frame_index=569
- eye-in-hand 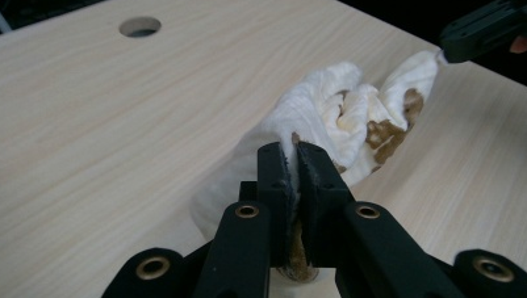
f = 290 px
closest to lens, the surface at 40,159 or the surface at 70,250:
surface at 70,250
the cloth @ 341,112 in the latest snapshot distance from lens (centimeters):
20
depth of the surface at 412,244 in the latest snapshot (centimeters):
6
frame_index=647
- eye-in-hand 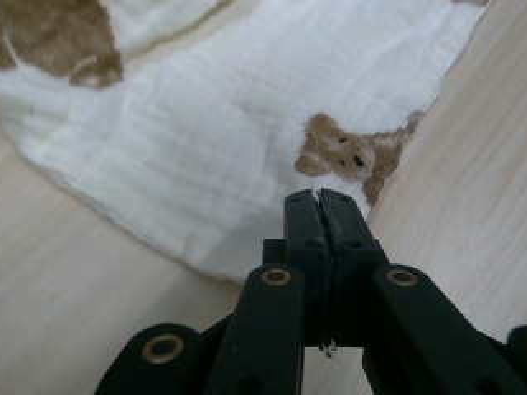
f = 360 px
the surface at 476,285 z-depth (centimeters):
13
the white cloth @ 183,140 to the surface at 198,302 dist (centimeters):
5
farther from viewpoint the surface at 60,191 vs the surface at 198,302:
surface at 60,191
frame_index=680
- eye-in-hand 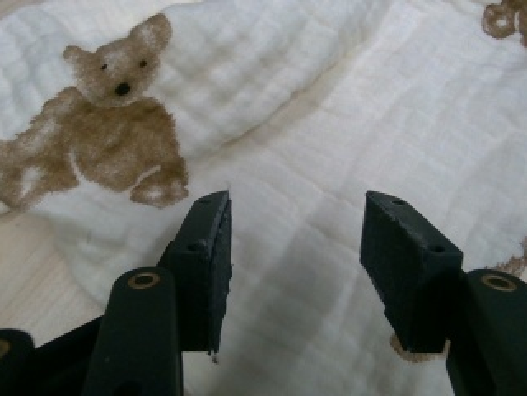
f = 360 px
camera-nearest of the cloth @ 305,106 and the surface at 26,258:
surface at 26,258
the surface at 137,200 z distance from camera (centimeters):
12
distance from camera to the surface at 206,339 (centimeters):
7
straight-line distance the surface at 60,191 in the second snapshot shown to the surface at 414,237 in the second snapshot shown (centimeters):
13
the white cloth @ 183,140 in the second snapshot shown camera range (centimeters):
12
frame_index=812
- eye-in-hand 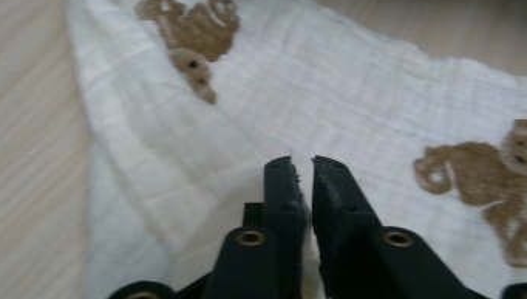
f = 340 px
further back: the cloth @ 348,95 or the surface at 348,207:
cloth @ 348,95
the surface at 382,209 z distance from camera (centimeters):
14
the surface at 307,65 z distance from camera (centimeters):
18
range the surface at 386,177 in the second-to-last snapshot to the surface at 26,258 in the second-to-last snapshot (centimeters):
13
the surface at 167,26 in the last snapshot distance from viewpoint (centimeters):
19
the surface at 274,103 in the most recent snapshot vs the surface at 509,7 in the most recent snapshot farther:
surface at 509,7 in the most recent snapshot
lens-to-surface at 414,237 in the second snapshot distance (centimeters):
13
